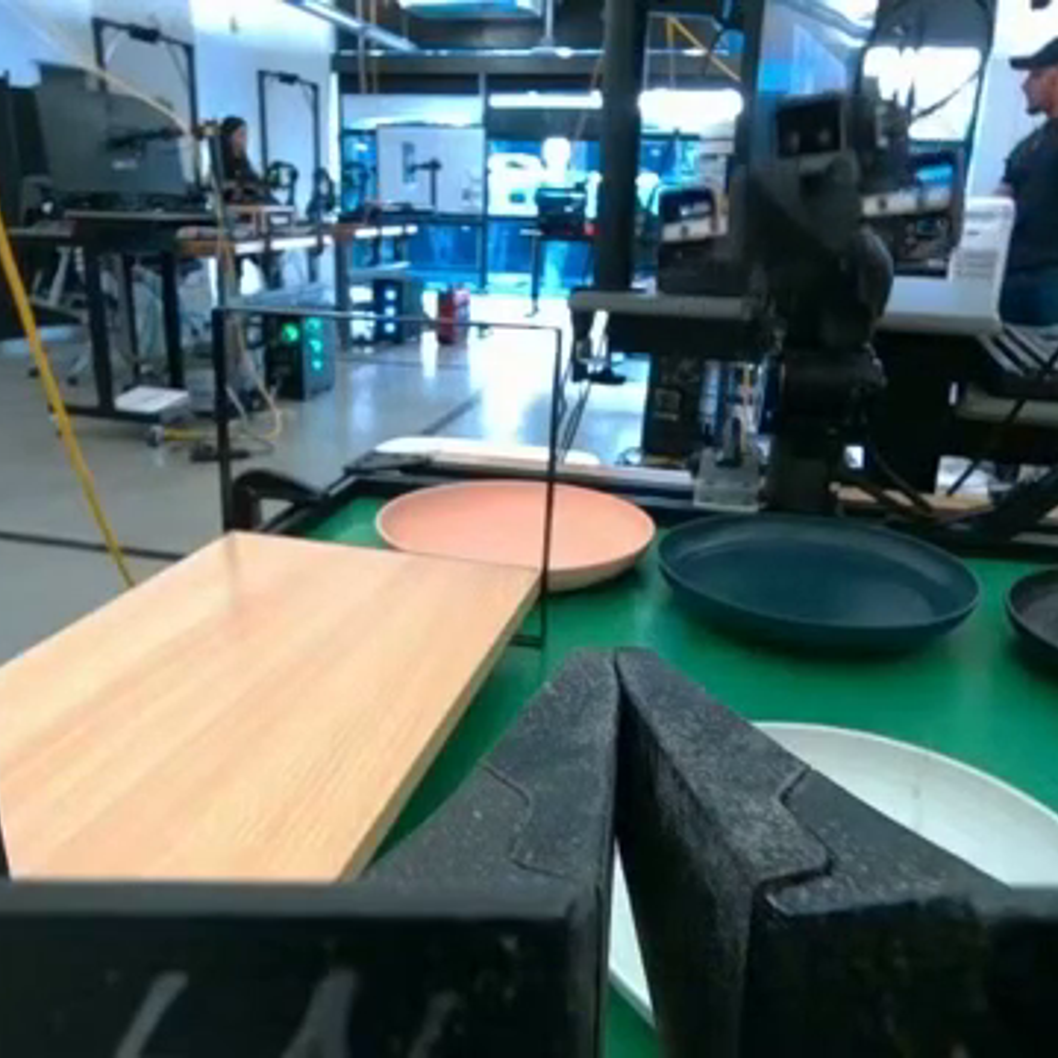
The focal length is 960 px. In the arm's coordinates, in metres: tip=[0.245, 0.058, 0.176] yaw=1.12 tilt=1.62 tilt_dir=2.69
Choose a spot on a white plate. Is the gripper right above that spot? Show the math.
White plate: at (944, 797)
Going straight down, the gripper lands: below the image
Error right in the image ≈ 0.166 m
Error up in the image ≈ 0.248 m
Image right, in the arm's axes = (cos(yaw), sin(yaw)) = (cos(1.12), sin(1.12)) = (0.436, 0.900)
Image up, in the arm's axes = (-sin(yaw), cos(yaw)) = (-0.900, 0.436)
Move = error right × image right + error up × image up = 0.166 × (0.436, 0.900) + 0.248 × (-0.900, 0.436) = (-0.151, 0.258) m
Target = tip + move = (0.245, 0.058) + (-0.151, 0.258) = (0.094, 0.316) m
Length of the move = √((-0.151)² + 0.258²) = 0.299 m
Lined up (within 0.02 m)? 0.299 ≥ 0.02, so no
